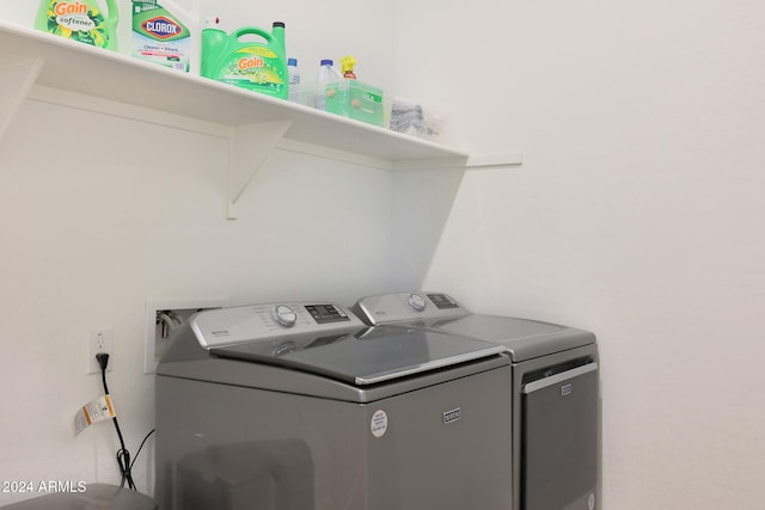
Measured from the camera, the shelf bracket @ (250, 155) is 2375 millimetres away.
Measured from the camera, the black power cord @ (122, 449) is 2130 millimetres away.
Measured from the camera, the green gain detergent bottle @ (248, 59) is 2128 millimetres away.
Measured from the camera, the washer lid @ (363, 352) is 1957 millimetres away.
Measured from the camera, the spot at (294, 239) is 2666 millimetres away.
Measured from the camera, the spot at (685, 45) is 2477 millimetres away.
